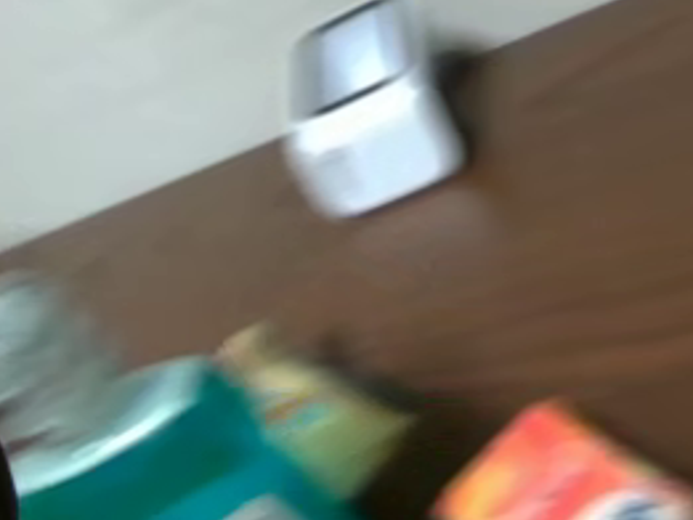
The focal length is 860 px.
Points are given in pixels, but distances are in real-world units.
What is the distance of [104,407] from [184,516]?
0.119 ft

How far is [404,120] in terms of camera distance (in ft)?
1.579

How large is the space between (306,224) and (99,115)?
279 millimetres

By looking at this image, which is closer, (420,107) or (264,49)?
(420,107)

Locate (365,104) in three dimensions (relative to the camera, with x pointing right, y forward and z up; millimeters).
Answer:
(11, 488, 89)

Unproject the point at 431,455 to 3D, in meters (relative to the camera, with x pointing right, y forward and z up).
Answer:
(0.034, 0.346, -0.076)

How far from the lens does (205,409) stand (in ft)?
0.746

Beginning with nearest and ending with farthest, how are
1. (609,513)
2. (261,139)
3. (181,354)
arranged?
1. (609,513)
2. (181,354)
3. (261,139)

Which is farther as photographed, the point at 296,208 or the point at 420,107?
the point at 296,208

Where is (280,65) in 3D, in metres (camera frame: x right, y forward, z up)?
(-0.050, 0.666, 0.152)

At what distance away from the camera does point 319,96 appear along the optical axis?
522 mm

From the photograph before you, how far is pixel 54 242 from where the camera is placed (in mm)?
821

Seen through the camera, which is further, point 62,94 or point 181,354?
point 62,94

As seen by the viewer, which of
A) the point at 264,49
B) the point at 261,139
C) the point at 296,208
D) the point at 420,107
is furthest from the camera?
the point at 261,139

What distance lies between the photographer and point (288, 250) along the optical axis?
1.794 feet

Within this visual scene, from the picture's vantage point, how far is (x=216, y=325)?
0.526m

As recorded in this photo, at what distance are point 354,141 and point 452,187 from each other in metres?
0.062

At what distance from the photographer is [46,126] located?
0.769 metres

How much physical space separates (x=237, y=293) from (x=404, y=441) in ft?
0.683

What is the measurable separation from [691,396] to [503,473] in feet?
0.242

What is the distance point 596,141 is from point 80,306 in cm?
40.6

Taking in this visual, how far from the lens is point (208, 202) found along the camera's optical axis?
0.686 metres

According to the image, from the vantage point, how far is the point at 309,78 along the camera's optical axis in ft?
1.762
